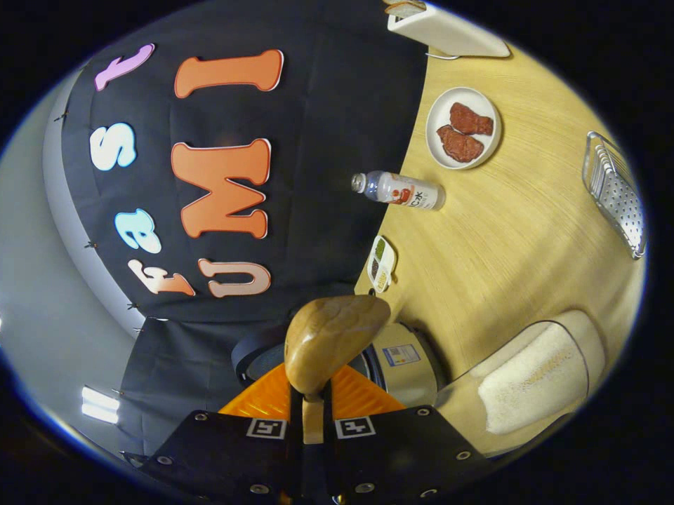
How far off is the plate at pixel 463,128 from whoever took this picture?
about 29.0 centimetres
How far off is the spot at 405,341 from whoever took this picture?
about 34.5 centimetres
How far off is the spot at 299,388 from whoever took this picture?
about 9.0 centimetres
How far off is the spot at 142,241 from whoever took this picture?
about 61.0 centimetres
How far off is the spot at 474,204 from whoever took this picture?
about 31.8 centimetres
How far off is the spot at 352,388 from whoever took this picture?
about 9.7 centimetres
